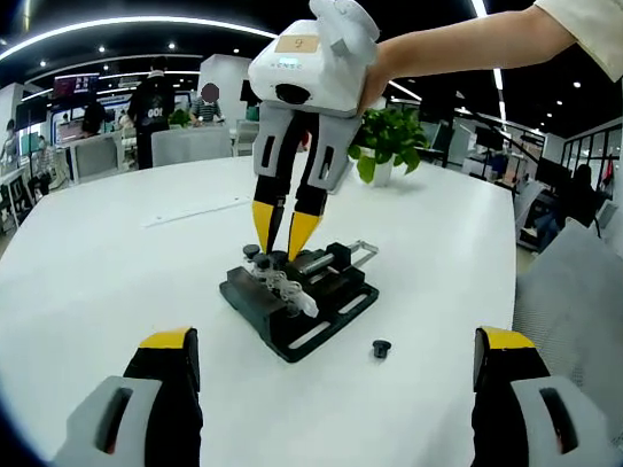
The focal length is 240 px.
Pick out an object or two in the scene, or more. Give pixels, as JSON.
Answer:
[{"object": "clear glass vial", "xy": [286, 292]}]

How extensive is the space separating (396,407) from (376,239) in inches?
12.92

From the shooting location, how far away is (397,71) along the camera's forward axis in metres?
0.195

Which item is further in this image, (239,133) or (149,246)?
(239,133)

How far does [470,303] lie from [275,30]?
467.6cm

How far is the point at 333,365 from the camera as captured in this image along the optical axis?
0.203m

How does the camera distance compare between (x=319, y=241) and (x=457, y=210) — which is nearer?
(x=319, y=241)

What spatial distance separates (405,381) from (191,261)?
320 mm

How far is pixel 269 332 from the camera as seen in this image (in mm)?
211

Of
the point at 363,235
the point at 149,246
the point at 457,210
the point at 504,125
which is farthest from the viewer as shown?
the point at 504,125

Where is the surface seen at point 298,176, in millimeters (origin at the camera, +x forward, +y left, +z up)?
(846, 46, 204)

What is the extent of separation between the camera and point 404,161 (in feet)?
2.535

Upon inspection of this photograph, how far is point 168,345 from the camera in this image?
79 mm

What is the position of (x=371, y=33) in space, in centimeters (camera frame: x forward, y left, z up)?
(10.5, -3.3, 12.0)

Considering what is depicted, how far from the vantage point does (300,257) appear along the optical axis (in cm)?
31.9

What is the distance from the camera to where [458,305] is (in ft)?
0.918

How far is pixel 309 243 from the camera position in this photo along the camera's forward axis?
414 millimetres

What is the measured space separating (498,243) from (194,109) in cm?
411.0
